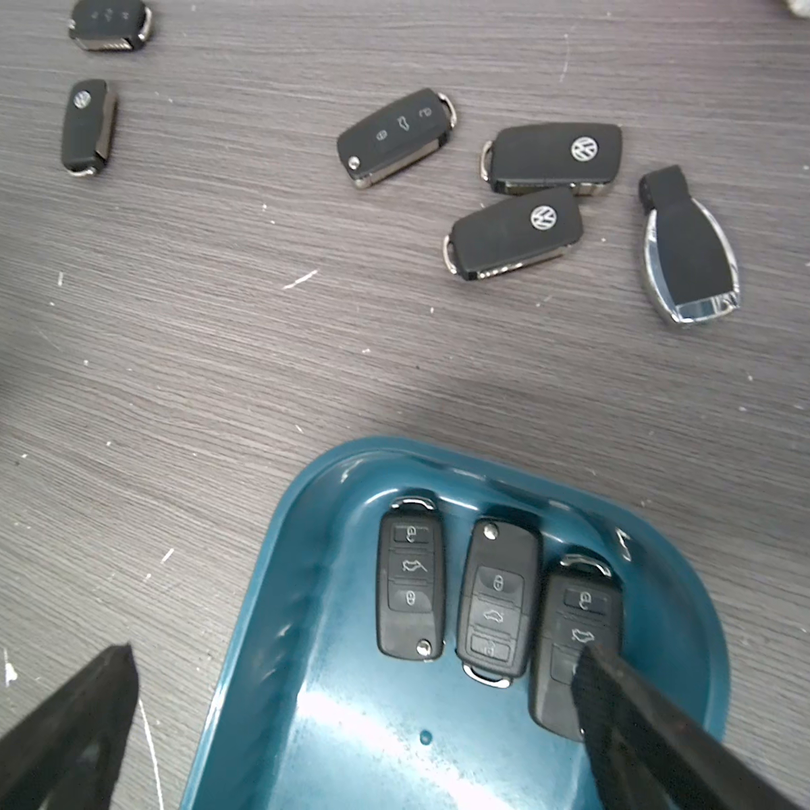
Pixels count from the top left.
What's the spacing between the jaw tips and the chrome-edged car key seen at (692, 268)? Answer: 8.6 in, roughly.
Say whether the arm needs to shift left or right to align with the black car key seen at (399, 133). Answer: Right, that's it.
Suppose you drive the end effector forward by 4 in. Would you still come up short of the black car key seen at (399, 133)? Return a boolean. Answer: true
